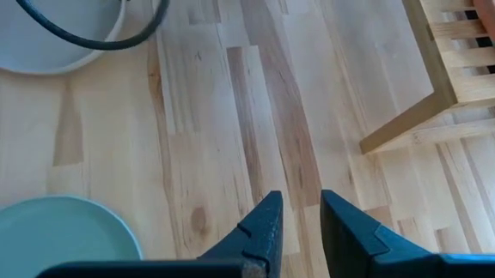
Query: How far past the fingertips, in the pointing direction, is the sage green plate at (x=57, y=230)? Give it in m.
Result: The sage green plate at (x=57, y=230): 0.149 metres.
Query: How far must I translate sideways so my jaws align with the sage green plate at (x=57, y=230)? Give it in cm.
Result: Roughly 24.4 centimetres to the left for the sage green plate at (x=57, y=230).
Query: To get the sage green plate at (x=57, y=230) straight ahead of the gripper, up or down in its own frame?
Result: For pointing at the sage green plate at (x=57, y=230), the required vertical shift in the gripper's frame is down.
